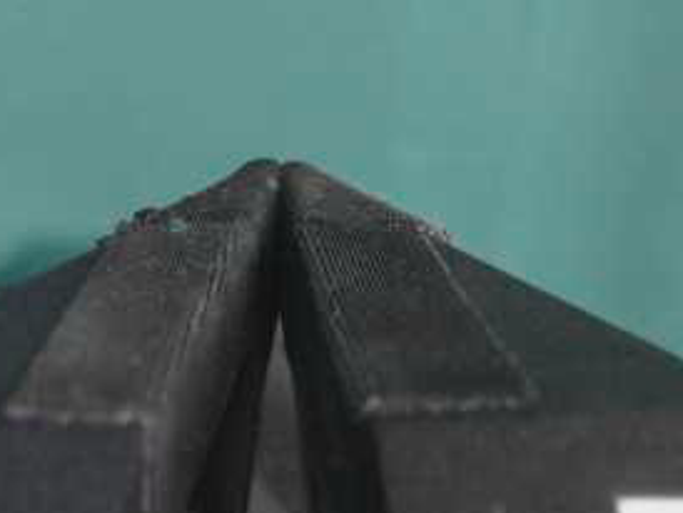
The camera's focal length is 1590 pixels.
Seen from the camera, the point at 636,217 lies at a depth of 45.2cm.
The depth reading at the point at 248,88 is 42.8cm.
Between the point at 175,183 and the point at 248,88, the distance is 3.3cm.
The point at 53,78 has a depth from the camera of 42.1cm.
